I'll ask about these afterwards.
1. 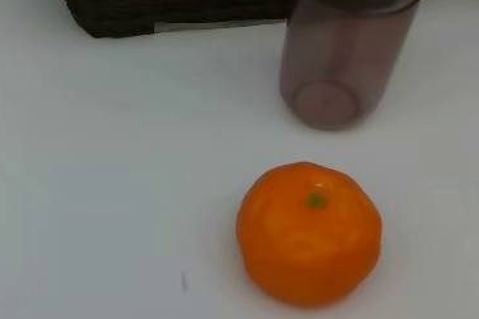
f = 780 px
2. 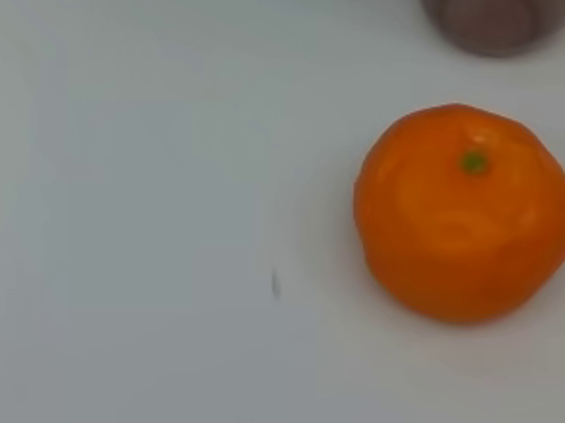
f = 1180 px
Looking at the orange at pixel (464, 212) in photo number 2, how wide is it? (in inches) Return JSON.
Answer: {"answer_in": 2.9}
